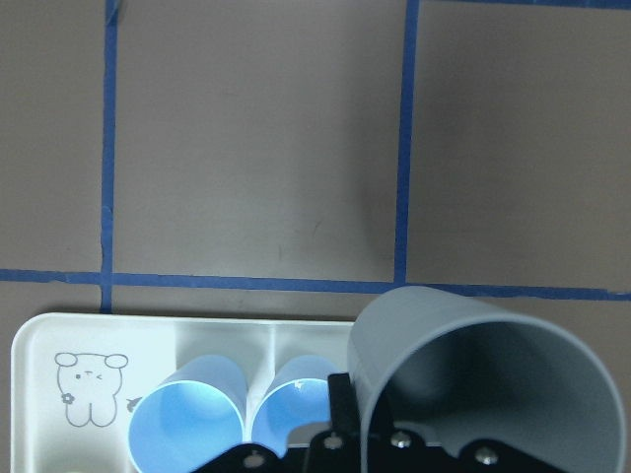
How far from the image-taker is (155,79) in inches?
14.33

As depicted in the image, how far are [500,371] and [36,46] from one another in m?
0.40

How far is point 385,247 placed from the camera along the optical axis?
38.1 cm

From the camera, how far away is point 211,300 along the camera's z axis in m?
0.38

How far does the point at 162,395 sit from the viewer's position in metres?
0.34

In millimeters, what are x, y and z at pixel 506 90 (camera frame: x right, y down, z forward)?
(146, -116, 369)

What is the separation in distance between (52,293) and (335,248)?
0.777ft

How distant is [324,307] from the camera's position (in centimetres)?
38.5

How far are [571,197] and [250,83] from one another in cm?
27.6

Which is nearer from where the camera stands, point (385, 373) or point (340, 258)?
point (385, 373)

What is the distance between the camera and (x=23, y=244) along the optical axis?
37.6 cm

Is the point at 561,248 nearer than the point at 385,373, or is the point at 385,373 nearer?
the point at 385,373

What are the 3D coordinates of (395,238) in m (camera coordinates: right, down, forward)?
(0.060, 0.003, 0.380)

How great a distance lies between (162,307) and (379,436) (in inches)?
11.95

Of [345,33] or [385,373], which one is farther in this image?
[345,33]

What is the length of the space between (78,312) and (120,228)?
0.264 ft

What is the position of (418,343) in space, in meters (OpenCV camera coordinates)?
(0.028, 0.032, 0.137)

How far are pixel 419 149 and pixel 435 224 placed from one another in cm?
6.2

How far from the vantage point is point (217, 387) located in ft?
1.00

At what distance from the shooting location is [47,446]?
38.3 cm

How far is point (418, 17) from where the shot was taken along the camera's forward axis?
1.187ft
